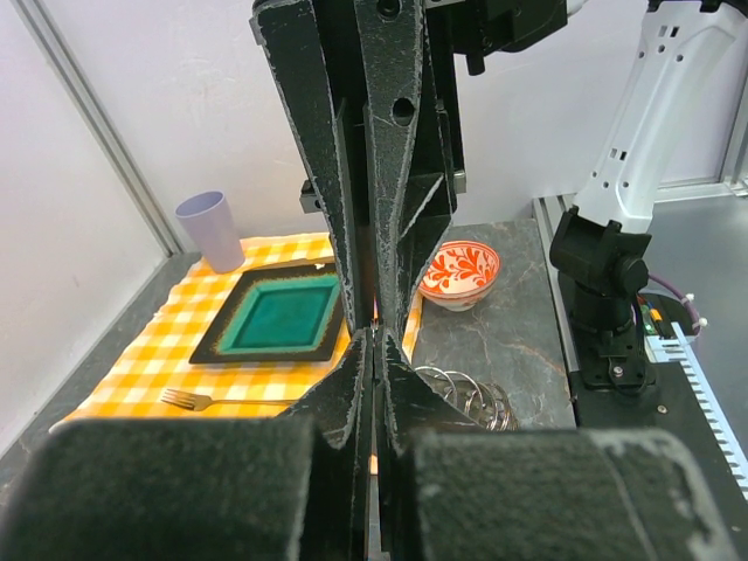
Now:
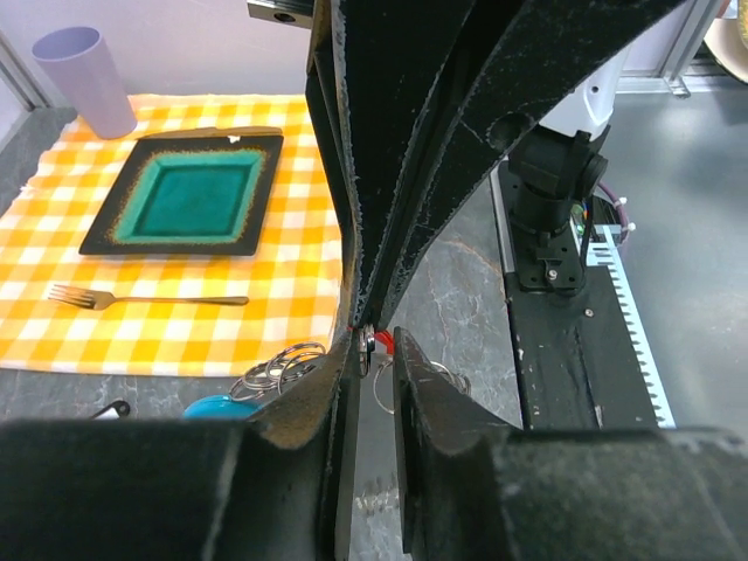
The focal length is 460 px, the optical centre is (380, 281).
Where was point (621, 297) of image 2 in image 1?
[699, 393]
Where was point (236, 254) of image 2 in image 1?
[315, 360]
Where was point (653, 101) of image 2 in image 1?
[717, 204]
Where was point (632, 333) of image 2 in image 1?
[717, 431]
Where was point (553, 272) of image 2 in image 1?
[618, 369]
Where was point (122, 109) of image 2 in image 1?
[234, 250]
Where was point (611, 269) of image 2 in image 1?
[685, 365]
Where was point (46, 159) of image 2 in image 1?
[174, 291]
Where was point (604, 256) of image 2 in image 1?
[676, 352]
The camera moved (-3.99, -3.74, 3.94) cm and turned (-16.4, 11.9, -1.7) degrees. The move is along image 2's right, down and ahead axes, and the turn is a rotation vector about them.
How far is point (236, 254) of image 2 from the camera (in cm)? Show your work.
Same point in image 1: (315, 360)
Lens distortion: small
Corrected for the turn = (315, 360) rotated by (16.4, -11.9, 1.7) degrees = (213, 224)
Parallax in y = 224 - 254 = -30 px
Pixels from centre = 224 - 281 = -57 px
Depth = (focal length * move down - pixels from centre * move ahead) / parallax = (460 * (-3.74) - (-57) * 3.94) / (-30) = (-1720.4 - (-224.58)) / (-30) = -1495.82 / (-30) = 49.9 cm
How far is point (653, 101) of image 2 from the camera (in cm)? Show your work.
Same point in image 1: (717, 204)
Lens distortion: small
Corrected for the turn = (717, 204) rotated by (16.4, -11.9, 1.7) degrees = (612, 85)
Parallax in x = 612 - 653 = -41 px
Pixels from centre = 612 - 380 = 232 px
Depth = (focal length * move right - pixels from centre * move ahead) / parallax = (460 * (-3.99) - 232 * 3.94) / (-41) = (-1835.4 - 914.08) / (-41) = -2749.48 / (-41) = 67.1 cm
